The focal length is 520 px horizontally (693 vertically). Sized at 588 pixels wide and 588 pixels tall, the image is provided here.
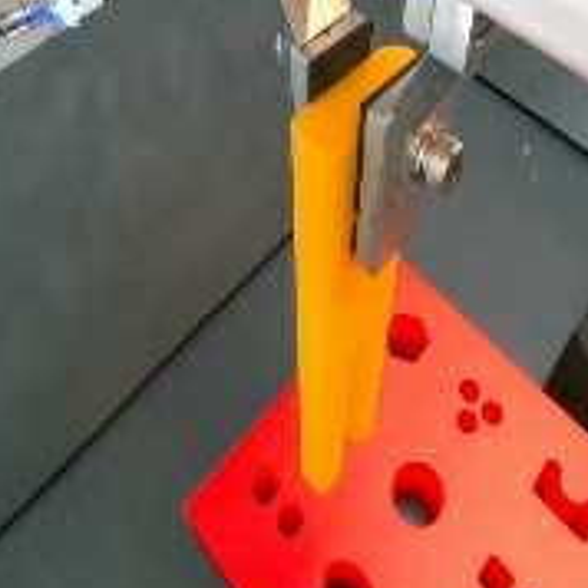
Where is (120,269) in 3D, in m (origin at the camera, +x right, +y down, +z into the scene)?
(-0.141, -0.015, 0.431)

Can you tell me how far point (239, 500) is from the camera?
1.150 feet

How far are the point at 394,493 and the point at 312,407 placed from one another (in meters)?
0.21

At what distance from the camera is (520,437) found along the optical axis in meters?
0.36

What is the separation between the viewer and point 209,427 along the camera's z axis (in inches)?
16.91

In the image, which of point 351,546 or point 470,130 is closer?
point 351,546

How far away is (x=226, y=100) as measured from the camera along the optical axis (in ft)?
1.55

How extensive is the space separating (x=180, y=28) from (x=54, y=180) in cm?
14.2

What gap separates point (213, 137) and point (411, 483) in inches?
10.95

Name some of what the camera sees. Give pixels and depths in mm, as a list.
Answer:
- red block (404,536): 332 mm

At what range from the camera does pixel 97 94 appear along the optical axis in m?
0.41

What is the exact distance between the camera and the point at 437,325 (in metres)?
0.41

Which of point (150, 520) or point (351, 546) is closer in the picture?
point (351, 546)

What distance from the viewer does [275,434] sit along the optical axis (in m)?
0.37

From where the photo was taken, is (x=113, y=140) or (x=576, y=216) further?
(x=576, y=216)

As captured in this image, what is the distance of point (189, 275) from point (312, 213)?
0.34 m

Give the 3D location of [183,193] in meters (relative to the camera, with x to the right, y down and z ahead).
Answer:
(-0.095, -0.065, 0.455)

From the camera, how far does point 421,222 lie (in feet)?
1.71
